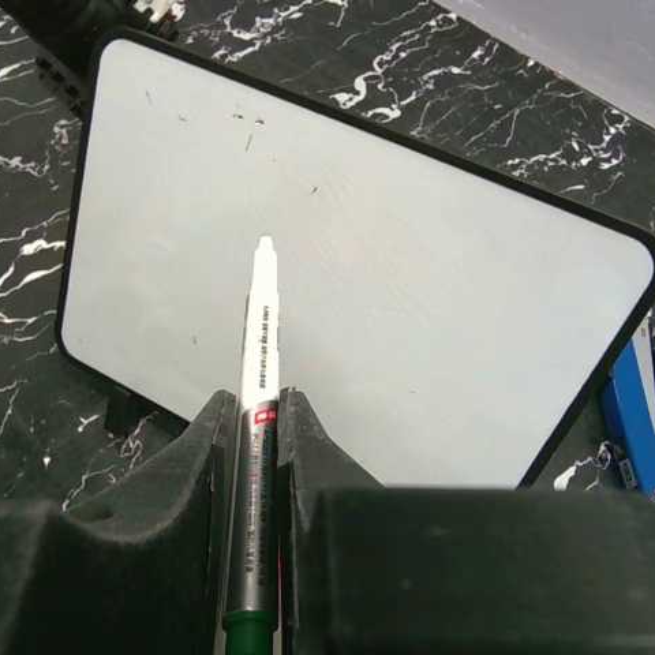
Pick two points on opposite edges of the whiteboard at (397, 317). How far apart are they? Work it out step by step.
Real size: about 29.3 cm
Edges: (76, 193), (590, 392)
Apparent size = sqrt((590 - 76)^2 + (392 - 193)^2) = 551 px
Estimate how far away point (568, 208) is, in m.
0.25
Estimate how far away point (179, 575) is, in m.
0.07
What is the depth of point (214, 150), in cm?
30.2
